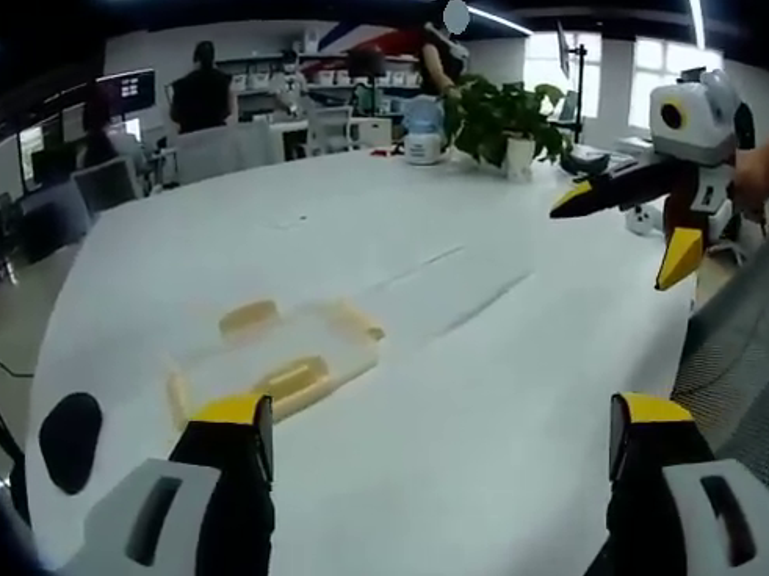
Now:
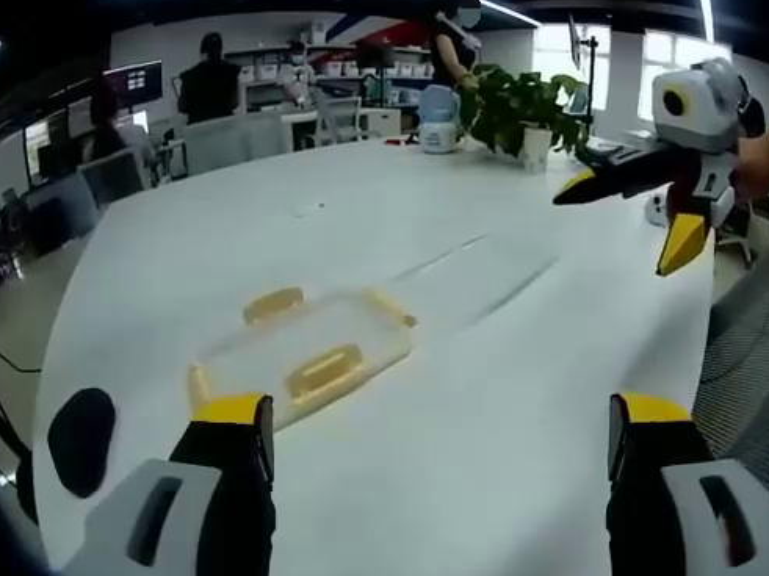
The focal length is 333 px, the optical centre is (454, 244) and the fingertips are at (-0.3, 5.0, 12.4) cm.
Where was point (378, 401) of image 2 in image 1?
[342, 410]
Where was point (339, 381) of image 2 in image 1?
[305, 391]
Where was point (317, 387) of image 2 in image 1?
[283, 396]
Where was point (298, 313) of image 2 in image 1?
[270, 325]
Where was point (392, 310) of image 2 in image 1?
[361, 323]
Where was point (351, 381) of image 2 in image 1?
[318, 390]
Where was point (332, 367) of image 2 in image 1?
[297, 378]
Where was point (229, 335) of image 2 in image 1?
[206, 345]
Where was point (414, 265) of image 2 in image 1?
[389, 277]
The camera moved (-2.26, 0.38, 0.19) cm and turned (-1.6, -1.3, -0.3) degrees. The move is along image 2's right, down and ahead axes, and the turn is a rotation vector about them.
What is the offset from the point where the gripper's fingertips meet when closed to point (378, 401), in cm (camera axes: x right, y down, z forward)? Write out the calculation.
In image 1: (342, 410)
Lens distortion: too large to triangulate
Estimated depth ≈ 21.3 cm
Right of the camera ≈ -5.4 cm
Down from the camera ≈ 11.1 cm
From the fingertips = (right, down, depth) - fingertips = (-5.4, 11.1, 21.3) - (-0.3, 5.0, 12.4) = (-5.1, 6.1, 8.9) cm
Would the fingertips close on that exact spot? no
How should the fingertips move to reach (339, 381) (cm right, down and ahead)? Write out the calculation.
In image 1: (305, 391)
Lens distortion: too large to triangulate
Estimated depth ≈ 20.8 cm
Right of the camera ≈ -8.1 cm
Down from the camera ≈ 9.5 cm
From the fingertips = (right, down, depth) - fingertips = (-8.1, 9.5, 20.8) - (-0.3, 5.0, 12.4) = (-7.8, 4.5, 8.4) cm
Would the fingertips close on that exact spot? no
